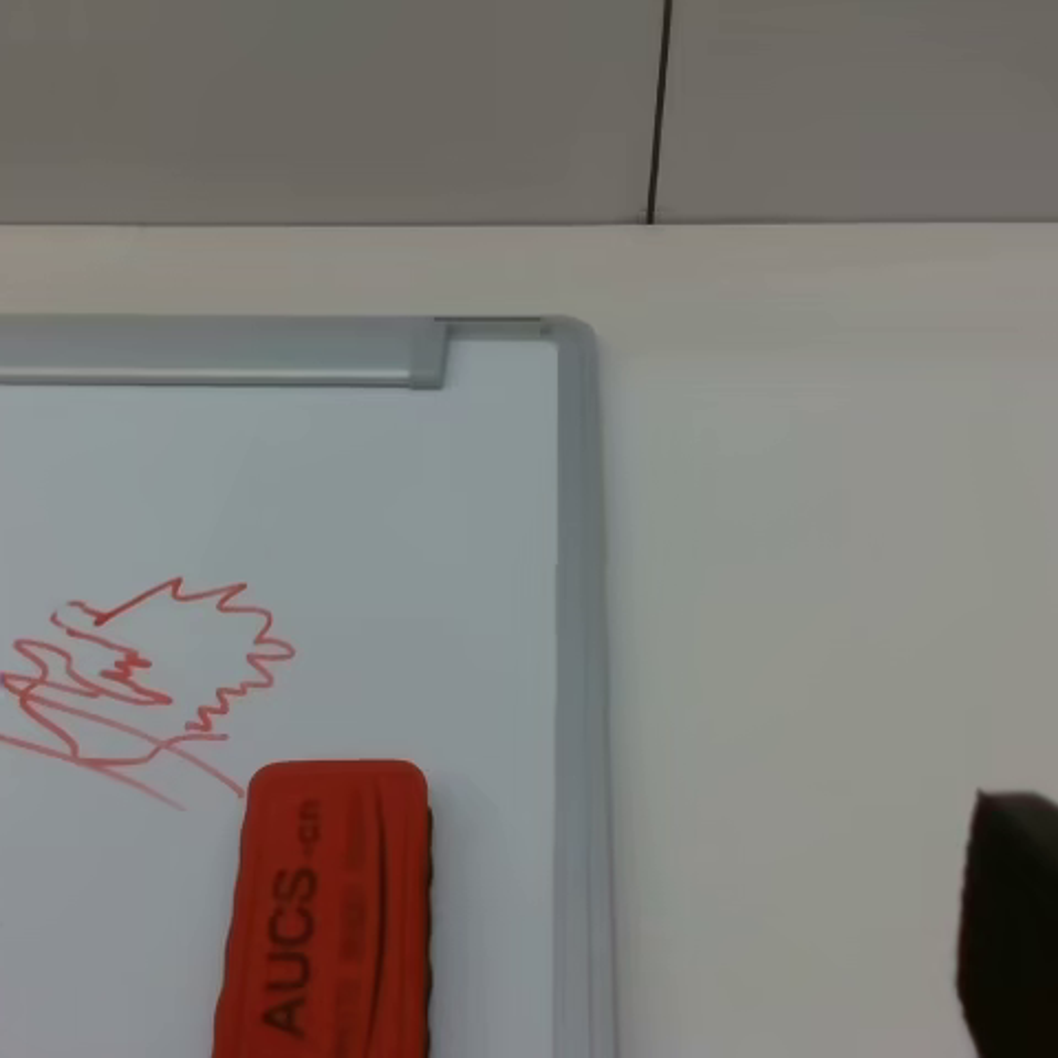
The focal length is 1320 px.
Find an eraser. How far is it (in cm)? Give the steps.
Position in the image: (322, 904)
Endpoints: (234, 908), (430, 908)
Span in pixels = 430 - 234 = 196 px
True span ~ 5.5 cm
Depth = focal length * true span / span in pixels = 1320 * 5.5 / 196 = 37.0 cm
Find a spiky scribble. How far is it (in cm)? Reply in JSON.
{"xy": [144, 673], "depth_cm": 46.5}
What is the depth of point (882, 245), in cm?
62.3
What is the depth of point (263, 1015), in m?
0.352
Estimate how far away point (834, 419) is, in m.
0.539
